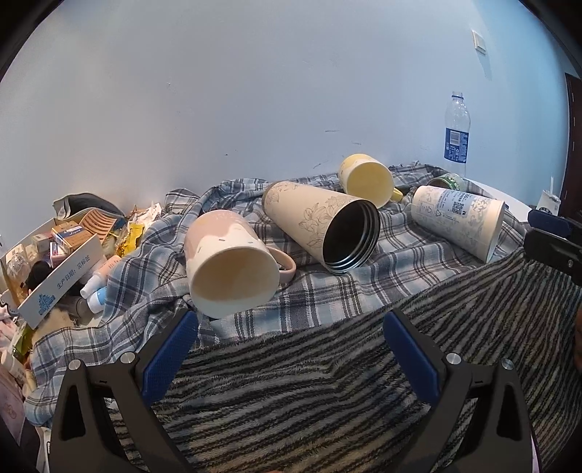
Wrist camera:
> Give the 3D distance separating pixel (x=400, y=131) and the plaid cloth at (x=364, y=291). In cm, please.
Approx. 53 cm
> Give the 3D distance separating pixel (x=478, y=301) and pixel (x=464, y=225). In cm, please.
Approx. 10 cm
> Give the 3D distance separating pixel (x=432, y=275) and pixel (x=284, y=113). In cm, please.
Approx. 44 cm
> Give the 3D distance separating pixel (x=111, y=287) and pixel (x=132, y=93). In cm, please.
Approx. 43 cm
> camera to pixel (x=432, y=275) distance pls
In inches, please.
Approx. 9 in
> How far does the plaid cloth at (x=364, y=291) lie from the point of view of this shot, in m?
Approx. 0.21 m
